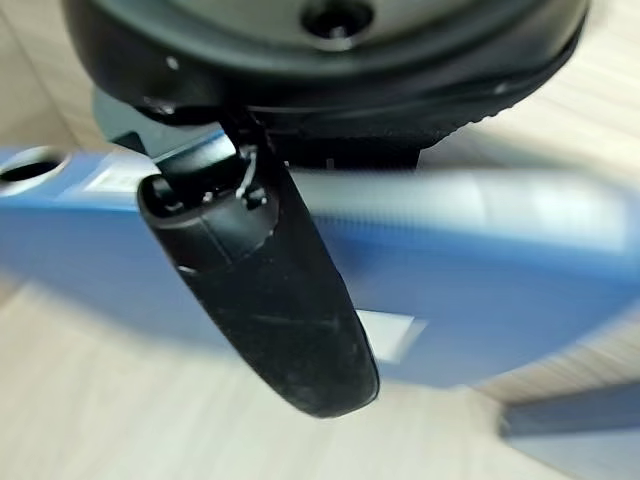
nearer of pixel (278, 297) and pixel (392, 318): pixel (278, 297)
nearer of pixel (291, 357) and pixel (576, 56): pixel (291, 357)
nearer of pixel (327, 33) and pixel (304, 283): pixel (327, 33)
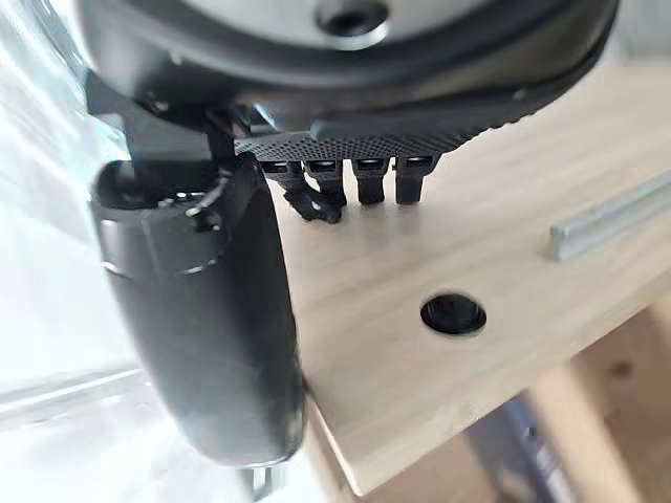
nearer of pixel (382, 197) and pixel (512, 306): pixel (512, 306)
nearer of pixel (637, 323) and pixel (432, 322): pixel (432, 322)
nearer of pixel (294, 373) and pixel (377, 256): pixel (294, 373)
